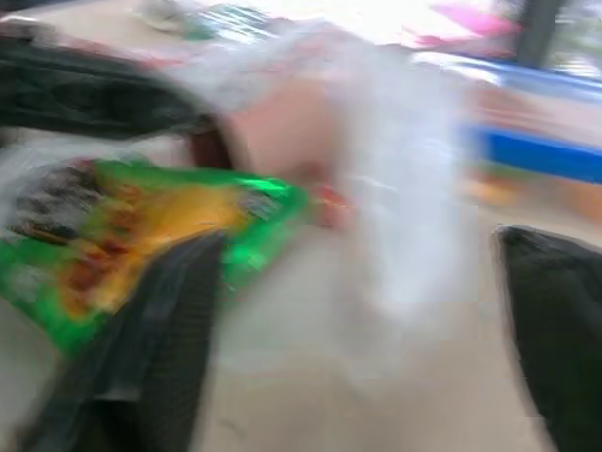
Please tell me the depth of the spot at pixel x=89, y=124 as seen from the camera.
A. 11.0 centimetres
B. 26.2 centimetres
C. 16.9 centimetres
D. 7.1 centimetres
C. 16.9 centimetres
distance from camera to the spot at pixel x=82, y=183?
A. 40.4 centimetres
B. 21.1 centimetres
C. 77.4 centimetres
B. 21.1 centimetres
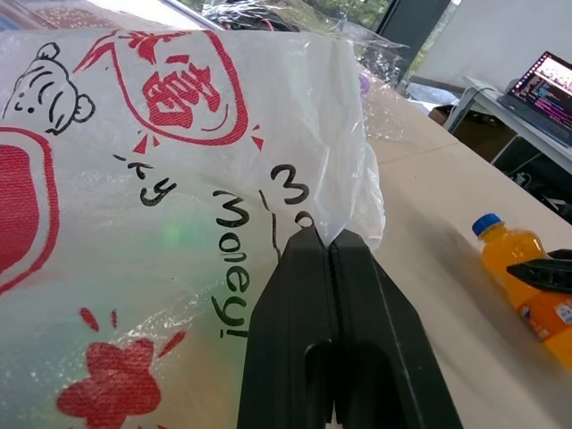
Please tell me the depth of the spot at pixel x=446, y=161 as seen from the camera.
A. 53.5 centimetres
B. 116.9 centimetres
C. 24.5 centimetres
A. 53.5 centimetres
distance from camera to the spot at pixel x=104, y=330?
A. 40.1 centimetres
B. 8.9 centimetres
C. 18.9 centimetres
B. 8.9 centimetres
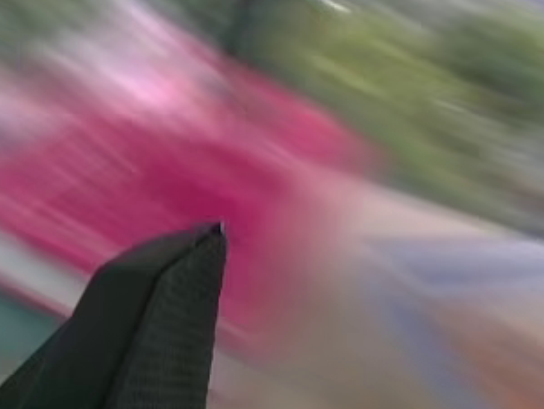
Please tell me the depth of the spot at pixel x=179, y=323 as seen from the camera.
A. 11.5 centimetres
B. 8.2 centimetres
B. 8.2 centimetres
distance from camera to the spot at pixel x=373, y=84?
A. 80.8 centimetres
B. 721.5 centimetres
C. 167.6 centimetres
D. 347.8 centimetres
A. 80.8 centimetres
